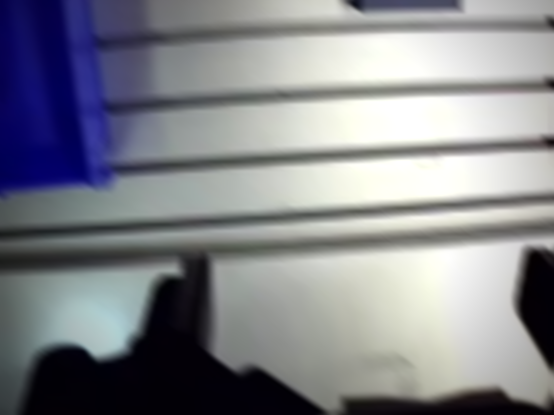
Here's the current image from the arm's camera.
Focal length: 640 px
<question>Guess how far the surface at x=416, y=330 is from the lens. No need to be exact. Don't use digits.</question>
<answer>Five hundred fifty-six millimetres.</answer>
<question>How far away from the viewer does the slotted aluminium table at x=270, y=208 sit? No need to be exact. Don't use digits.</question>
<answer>Five hundred seven millimetres.</answer>
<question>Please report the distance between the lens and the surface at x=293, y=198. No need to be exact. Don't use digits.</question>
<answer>Five hundred five millimetres.</answer>
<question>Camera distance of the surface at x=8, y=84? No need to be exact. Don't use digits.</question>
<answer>Four hundred fifty millimetres.</answer>
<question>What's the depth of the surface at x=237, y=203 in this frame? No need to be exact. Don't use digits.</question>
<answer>Five hundred four millimetres.</answer>
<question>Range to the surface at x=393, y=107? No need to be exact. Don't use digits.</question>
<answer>Four hundred eighty millimetres.</answer>
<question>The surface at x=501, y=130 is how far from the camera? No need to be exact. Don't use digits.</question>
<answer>Four hundred ninety-two millimetres.</answer>
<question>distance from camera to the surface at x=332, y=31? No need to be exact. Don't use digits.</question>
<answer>Four hundred fifty-seven millimetres.</answer>
